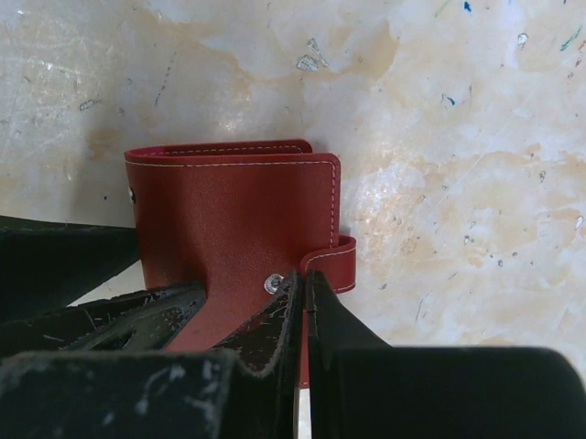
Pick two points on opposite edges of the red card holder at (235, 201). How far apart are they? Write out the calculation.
Physical size ≈ 7.8 cm
Edges: (141, 254), (338, 221)
Apparent size = √((338 − 141)² + (254 − 221)²) = 200 px
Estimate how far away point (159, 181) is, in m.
0.140
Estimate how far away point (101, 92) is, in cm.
15.0
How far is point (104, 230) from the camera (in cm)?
14.4
